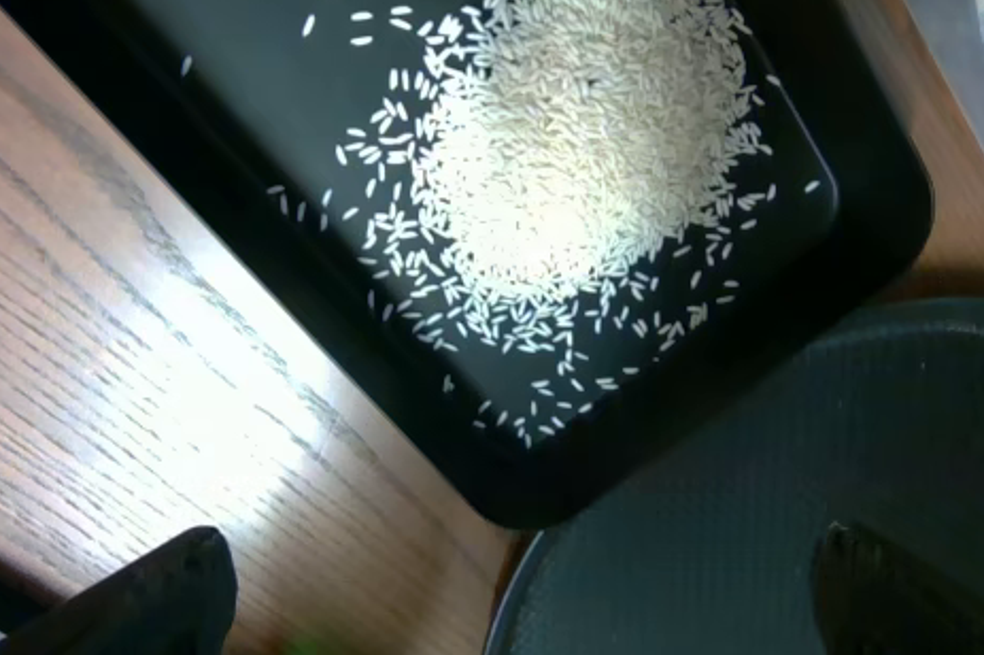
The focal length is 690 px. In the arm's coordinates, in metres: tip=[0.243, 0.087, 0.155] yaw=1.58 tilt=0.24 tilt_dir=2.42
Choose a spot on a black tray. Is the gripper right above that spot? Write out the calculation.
Black tray: pixel (230, 147)
Spot straight below the gripper: (454, 282)
Gap right in the picture ~ -0.074 m
Gap up in the picture ~ 0.049 m
Picture right, in the arm's axes = (cos(yaw), sin(yaw)) = (cos(1.58), sin(1.58)) = (-0.009, 1.000)
Picture up, in the arm's axes = (-sin(yaw), cos(yaw)) = (-1.000, -0.009)
Move = gap right * picture right + gap up * picture up = -0.074 * (-0.009, 1.000) + 0.049 * (-1.000, -0.009) = (-0.048, -0.074) m
Target = tip + move = (0.243, 0.087) + (-0.048, -0.074) = (0.195, 0.013) m
Distance to move = sqrt((-0.048)**2 + (-0.074)**2) = 0.088 m
Lined up (within 0.02 m)? 0.088 >= 0.02, so no
